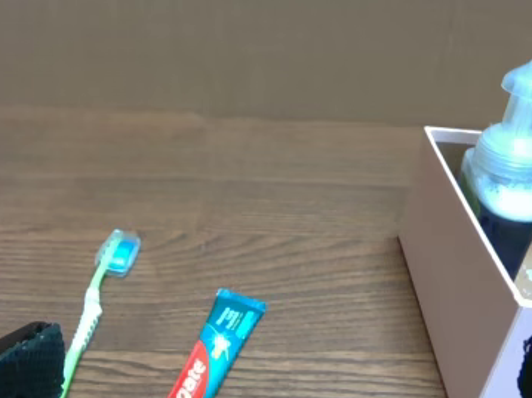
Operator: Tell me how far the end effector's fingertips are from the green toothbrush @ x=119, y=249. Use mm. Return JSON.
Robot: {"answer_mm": 292}
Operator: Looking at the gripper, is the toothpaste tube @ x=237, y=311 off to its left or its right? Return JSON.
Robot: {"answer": "left"}
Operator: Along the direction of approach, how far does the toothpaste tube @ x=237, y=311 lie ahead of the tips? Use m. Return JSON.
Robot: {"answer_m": 0.175}
